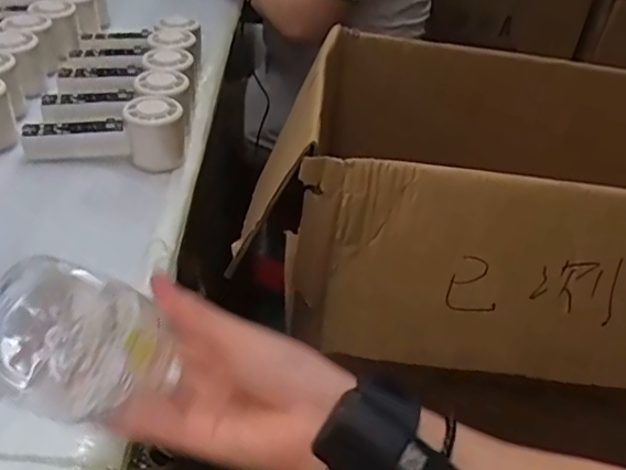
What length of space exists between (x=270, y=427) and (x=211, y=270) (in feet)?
2.523

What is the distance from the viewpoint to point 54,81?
720mm

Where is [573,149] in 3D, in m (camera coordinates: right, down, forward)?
(0.416, -0.136, 0.991)

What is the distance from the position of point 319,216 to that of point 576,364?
26.3 centimetres

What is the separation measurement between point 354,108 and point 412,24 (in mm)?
275

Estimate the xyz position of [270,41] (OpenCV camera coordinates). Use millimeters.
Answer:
(-88, -400, 1284)

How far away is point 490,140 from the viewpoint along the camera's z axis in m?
1.041

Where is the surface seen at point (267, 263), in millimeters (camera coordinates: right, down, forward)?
(-104, 64, 1409)

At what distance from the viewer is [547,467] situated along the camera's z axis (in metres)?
0.329

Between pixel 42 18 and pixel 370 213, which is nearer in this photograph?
pixel 370 213

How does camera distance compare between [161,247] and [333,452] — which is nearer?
[333,452]

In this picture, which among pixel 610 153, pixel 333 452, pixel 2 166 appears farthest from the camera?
pixel 610 153

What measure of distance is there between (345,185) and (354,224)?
3.4 centimetres

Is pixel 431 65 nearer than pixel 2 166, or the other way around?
pixel 2 166

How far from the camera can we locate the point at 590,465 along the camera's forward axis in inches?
13.12

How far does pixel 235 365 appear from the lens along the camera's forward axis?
30.9 cm

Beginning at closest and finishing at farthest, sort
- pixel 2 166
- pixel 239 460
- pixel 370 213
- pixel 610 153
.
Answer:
pixel 239 460
pixel 370 213
pixel 2 166
pixel 610 153

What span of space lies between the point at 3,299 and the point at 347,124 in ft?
2.801

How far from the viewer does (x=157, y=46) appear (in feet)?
2.434

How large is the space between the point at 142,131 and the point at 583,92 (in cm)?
59.6

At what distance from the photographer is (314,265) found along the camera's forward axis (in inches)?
22.79

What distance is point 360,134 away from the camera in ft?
3.461

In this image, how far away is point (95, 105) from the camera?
2.146 feet
